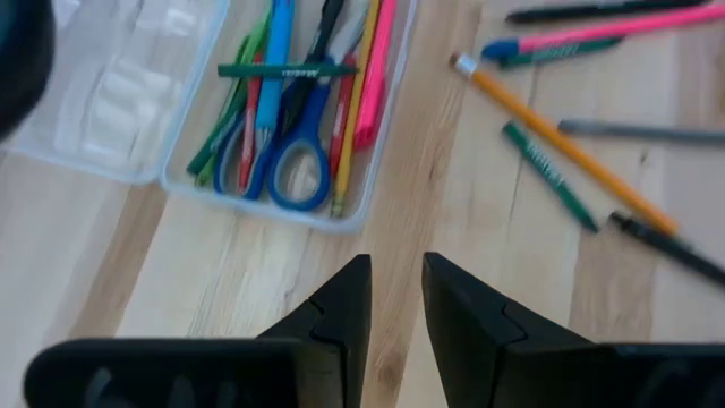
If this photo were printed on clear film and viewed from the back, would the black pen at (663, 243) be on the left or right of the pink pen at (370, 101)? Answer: Left
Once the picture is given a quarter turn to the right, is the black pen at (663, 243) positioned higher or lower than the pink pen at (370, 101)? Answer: Lower
